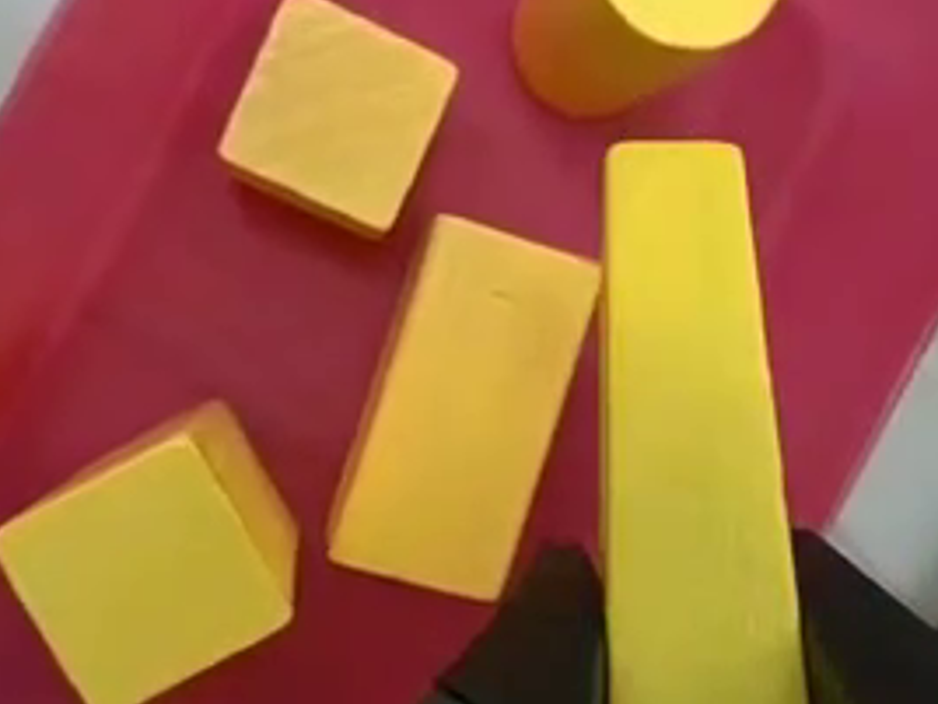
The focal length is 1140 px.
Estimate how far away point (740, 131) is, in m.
0.228
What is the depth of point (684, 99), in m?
0.225
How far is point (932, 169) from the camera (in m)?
0.190
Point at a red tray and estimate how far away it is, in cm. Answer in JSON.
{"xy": [127, 292], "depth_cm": 20.6}
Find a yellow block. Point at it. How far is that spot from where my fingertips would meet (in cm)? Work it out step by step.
Where the fingertips would meet: at (648, 599), depth ≈ 10.9 cm
Yellow block: at (488, 341), depth ≈ 18.6 cm
Ahead = object depth - fingertip depth = 18.6 - 10.9 = 7.7 cm
Right of the fingertips ≈ -1.9 cm
Down from the fingertips ≈ -2.9 cm
Distance = sqrt(ahead^2 + right^2 + down^2) = sqrt(7.7^2 + (-1.9)^2 + (-2.9)^2) = 8.4 cm
